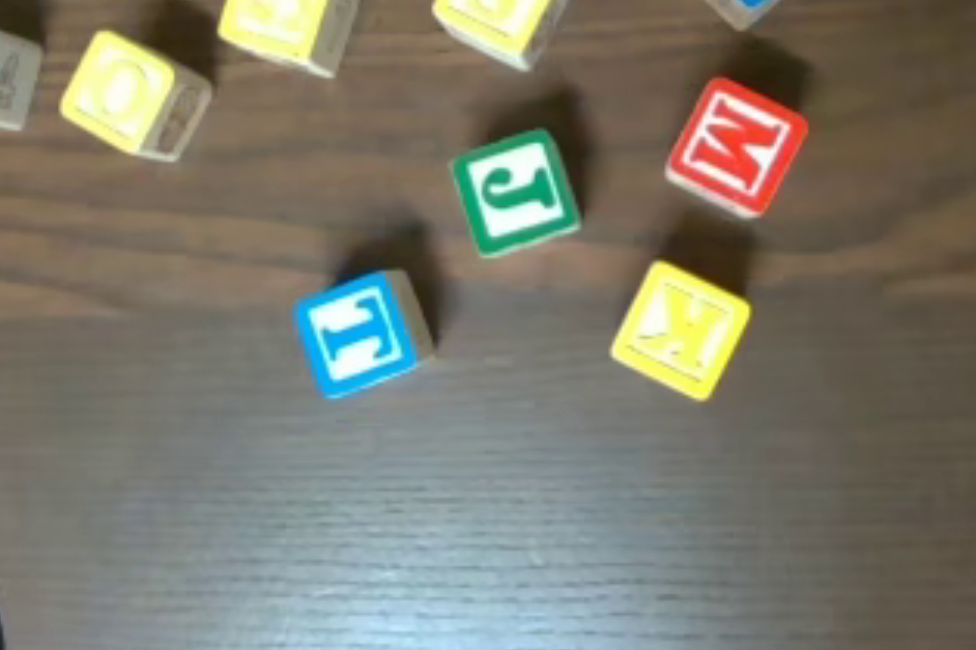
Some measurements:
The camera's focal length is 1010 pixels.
In a Ken Burns effect going from the yellow block near (x=688, y=318) to the blue-lettered cube near (x=365, y=331), does the view drift right or left?
Left.
Which direction, left or right from the camera's perspective, does the blue-lettered cube near (x=365, y=331) travel if someone pushes it directly away from the yellow block near (x=688, y=318)?
Left.
